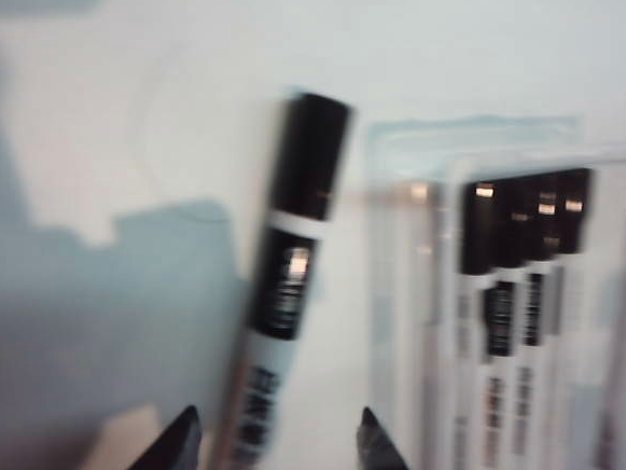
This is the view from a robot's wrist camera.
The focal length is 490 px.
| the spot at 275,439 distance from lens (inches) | 6 |
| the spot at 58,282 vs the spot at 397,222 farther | spot at 397,222 |
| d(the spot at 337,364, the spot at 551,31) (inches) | 5 |
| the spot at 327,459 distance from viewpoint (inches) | 6 |
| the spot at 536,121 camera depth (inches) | 7 |
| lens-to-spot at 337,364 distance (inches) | 6 |
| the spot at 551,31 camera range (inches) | 7 |
